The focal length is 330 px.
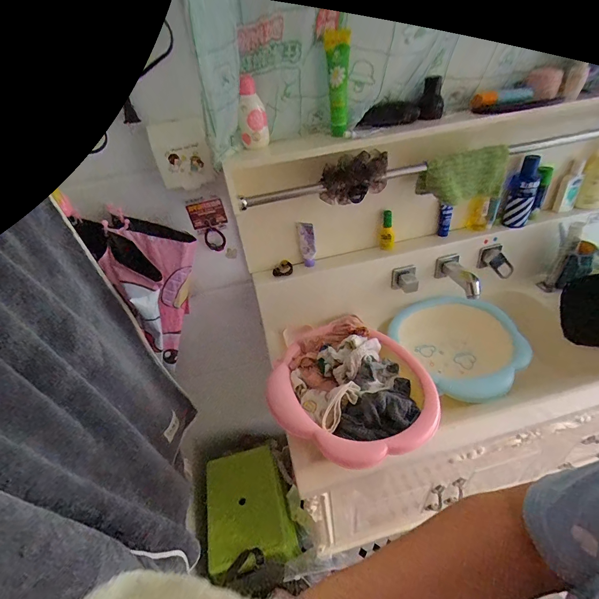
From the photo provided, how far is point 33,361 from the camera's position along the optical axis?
0.371 metres

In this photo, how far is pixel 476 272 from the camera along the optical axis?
0.868m

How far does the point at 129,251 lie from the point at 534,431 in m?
0.869

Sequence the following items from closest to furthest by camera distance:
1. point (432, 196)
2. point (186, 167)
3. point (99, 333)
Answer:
point (99, 333)
point (186, 167)
point (432, 196)

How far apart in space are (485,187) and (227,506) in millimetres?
1152

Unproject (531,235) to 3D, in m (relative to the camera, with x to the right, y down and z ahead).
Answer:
(0.588, -0.163, 0.829)

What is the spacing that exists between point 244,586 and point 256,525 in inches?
5.80

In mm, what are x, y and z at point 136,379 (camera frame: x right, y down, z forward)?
(-314, 154, 629)

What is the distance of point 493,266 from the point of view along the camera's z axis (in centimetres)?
85.8

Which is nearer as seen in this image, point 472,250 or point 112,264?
point 112,264

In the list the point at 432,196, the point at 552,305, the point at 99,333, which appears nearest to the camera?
the point at 99,333

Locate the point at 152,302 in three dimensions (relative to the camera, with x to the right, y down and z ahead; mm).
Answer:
(-268, 6, 594)

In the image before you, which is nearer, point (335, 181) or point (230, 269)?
point (335, 181)

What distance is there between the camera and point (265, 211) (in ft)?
2.264

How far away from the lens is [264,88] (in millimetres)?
560

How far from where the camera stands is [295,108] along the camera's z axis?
600 millimetres

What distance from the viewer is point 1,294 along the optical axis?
1.139 ft

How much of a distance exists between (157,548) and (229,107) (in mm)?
701

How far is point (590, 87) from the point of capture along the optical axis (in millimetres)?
611

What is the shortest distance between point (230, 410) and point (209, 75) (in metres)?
1.022

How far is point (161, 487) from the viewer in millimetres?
580

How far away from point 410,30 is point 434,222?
1.417 feet

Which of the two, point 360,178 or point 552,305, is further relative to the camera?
point 552,305
